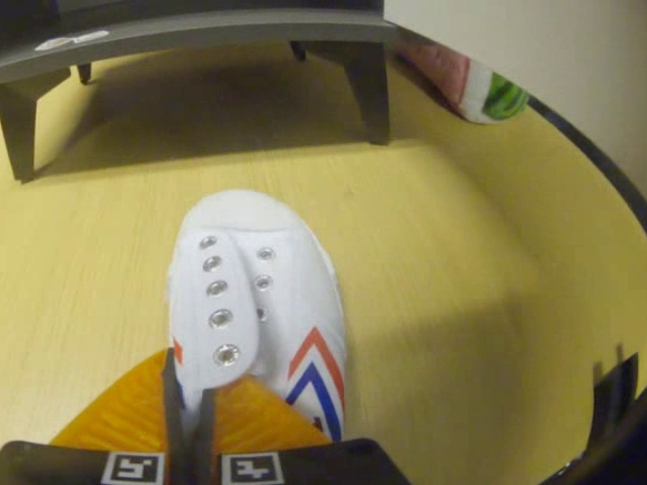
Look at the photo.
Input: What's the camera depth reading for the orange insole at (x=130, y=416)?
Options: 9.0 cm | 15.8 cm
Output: 9.0 cm
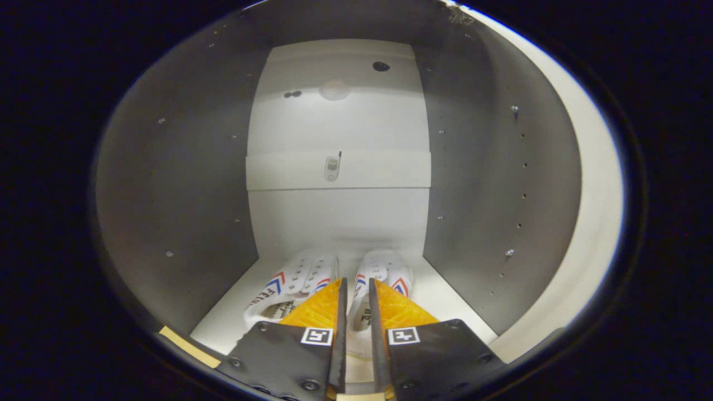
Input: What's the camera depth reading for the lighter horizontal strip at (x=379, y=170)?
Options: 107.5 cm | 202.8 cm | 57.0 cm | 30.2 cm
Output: 30.2 cm
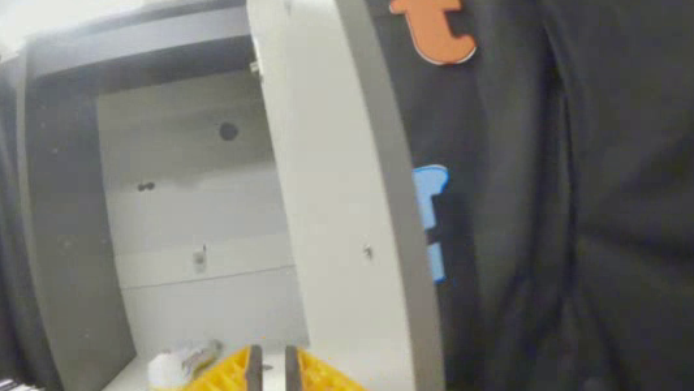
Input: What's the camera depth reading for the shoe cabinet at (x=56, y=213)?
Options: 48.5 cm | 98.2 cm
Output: 48.5 cm
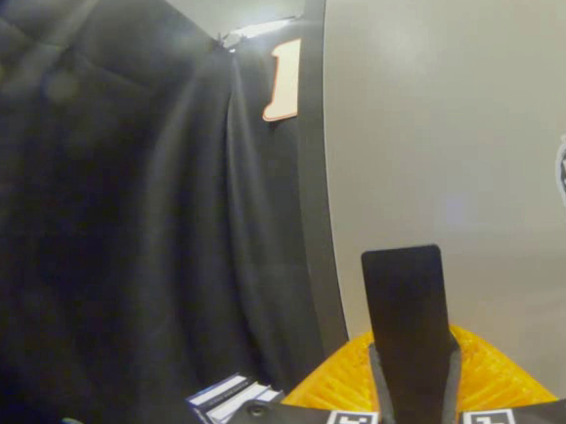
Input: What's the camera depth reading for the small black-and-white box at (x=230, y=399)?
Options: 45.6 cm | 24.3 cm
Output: 45.6 cm
